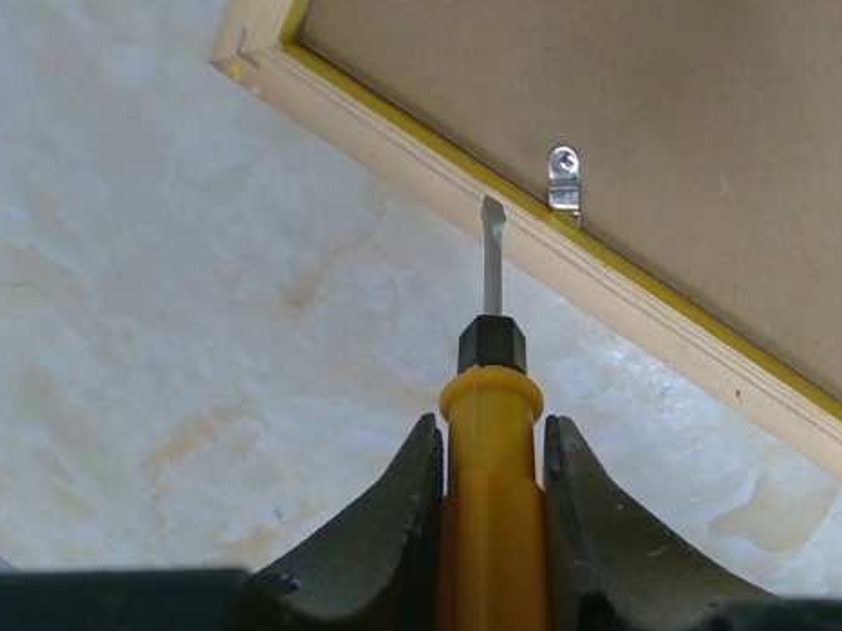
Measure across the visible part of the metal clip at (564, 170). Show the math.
True size: about 1.7 cm
Edges: (564, 145), (564, 210)
Apparent size = 210 - 145 = 65 px
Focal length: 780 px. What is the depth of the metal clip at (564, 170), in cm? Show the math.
Distance = focal length * true size / apparent size = 780 * 1.7 / 65 = 20.4 cm
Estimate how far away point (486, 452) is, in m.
0.124
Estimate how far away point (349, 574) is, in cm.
8.0
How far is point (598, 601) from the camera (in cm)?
7.2
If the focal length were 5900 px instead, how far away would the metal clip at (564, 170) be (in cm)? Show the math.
Distance = focal length * true size / apparent size = 5900 * 1.7 / 65 = 154.3 cm
